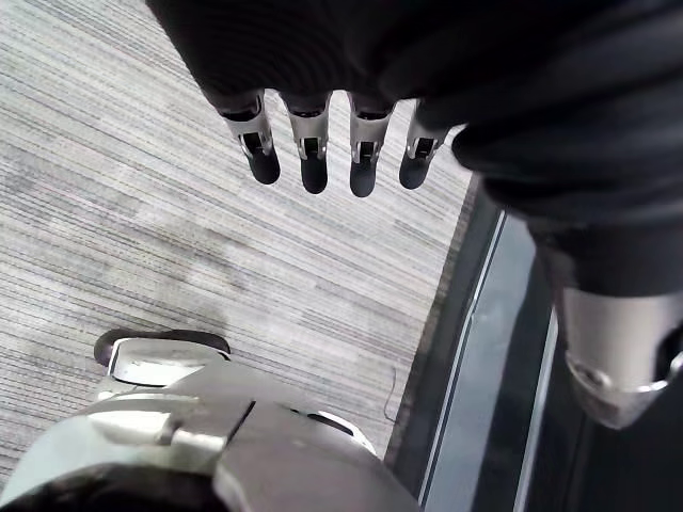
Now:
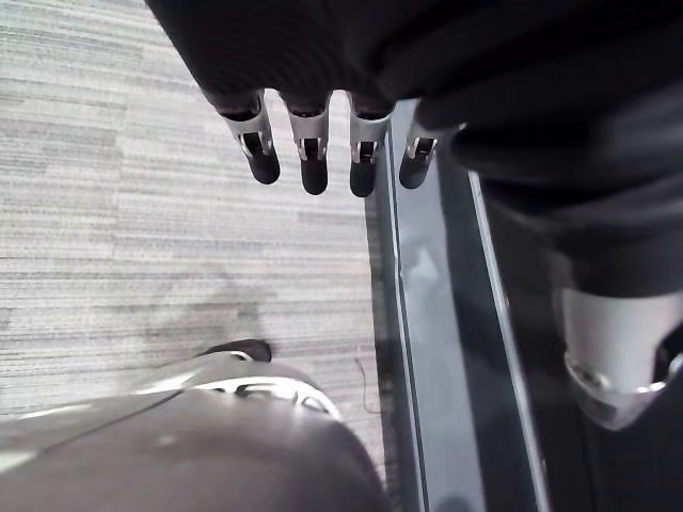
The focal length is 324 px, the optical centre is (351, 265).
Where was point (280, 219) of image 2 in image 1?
[379, 219]
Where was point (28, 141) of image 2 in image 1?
hidden
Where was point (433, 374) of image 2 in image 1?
[466, 413]
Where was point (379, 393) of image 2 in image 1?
[400, 404]
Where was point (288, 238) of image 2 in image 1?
[379, 238]
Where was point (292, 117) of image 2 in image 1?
on the gripper
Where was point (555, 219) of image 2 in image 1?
on the gripper
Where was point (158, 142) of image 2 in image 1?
hidden
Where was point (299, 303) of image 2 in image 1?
[366, 299]
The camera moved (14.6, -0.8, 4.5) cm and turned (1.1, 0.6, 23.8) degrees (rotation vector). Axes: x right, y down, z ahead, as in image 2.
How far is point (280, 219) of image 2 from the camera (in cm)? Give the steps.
Same point in image 1: (379, 219)
Lens distortion: small
Without the rotation = (379, 219) rotated by (-1.1, -0.6, -23.8) degrees = (356, 219)
Disparity in x = 356 - 280 = 76 px
Pixels from centre = 356 - 351 = 5 px
Depth = (focal length * move right - pixels from centre * move ahead) / disparity = (324 * 14.6 - 5 * 4.5) / 76 = (4730.4 - 22.5) / 76 = 4707.9 / 76 = 61.9 cm
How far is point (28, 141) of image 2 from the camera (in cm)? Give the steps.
Same point in image 1: hidden, so can't triangulate
Depth by eye ~ 52.1 cm
